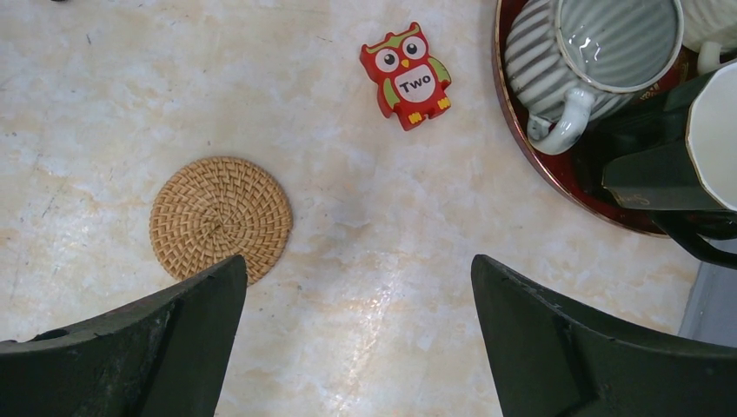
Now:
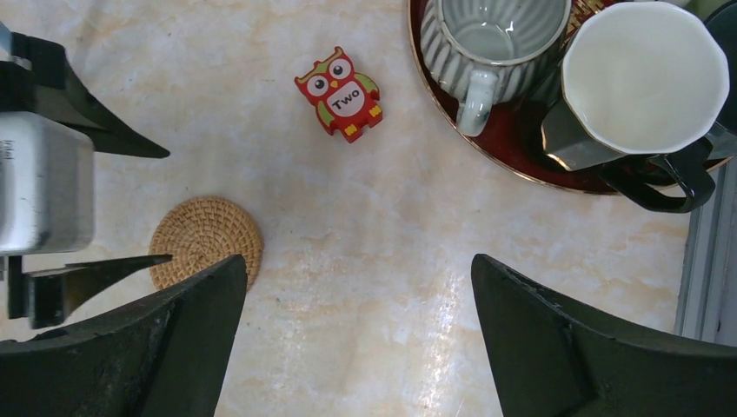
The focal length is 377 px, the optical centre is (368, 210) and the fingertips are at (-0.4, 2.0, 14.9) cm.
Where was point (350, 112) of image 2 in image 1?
[418, 98]
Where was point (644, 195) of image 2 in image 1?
[695, 244]
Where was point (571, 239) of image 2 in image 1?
[598, 269]
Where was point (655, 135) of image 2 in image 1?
out of view
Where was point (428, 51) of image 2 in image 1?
[522, 55]
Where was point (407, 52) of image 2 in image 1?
[480, 47]
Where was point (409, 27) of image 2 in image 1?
[496, 22]
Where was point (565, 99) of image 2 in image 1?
[686, 143]
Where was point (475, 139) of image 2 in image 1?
[543, 156]
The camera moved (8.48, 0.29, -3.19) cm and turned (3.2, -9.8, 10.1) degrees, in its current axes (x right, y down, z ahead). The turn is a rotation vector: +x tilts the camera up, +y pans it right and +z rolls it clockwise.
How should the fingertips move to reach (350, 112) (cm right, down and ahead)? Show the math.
Same point in image 1: (418, 98)
Lens distortion: small
With the camera's turn undone = (418, 98) rotated by (-3.2, 9.8, -10.1) degrees = (465, 104)
Shift in x = 465 - 350 = 115 px
Pixels from centre = 465 - 368 = 97 px
Depth = (focal length × move right - pixels from centre × move ahead) / shift = (377 × 8.48 - 97 × (-3.19)) / 115 = (3196.96 - (-309.43)) / 115 = 3506.39 / 115 = 30.5 cm
Right of the camera = (x - centre x) × depth / focal length = (350 - 368) × 30.5 / 377 = -1.5 cm
Down from the camera = (y - centre y) × depth / focal length = (112 - 210) × 30.5 / 377 = -7.9 cm
Offset = (right, down, depth) - fingertips = (-1.5, -7.9, 30.5) - (-0.4, 2.0, 14.9) = (-1.1, -9.9, 15.6) cm
Would closing now pinch that exact spot? no
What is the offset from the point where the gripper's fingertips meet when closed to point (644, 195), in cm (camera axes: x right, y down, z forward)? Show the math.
Same point in image 1: (695, 244)
Lens distortion: small
With the camera's turn undone = (695, 244) rotated by (-3.2, 9.8, -10.1) degrees = (833, 198)
Shift in x = 833 - 644 = 189 px
Pixels from centre = 833 - 368 = 465 px
Depth = (focal length × move right - pixels from centre × move ahead) / shift = (377 × 8.48 - 465 × (-3.19)) / 189 = (3196.96 - (-1483.35)) / 189 = 4680.31 / 189 = 24.8 cm
Right of the camera ≈ 18.4 cm
Down from the camera ≈ -1.0 cm
Offset = (right, down, depth) - fingertips = (18.4, -1.0, 24.8) - (-0.4, 2.0, 14.9) = (18.8, -3.0, 9.9) cm
Would closing now pinch that exact spot? no
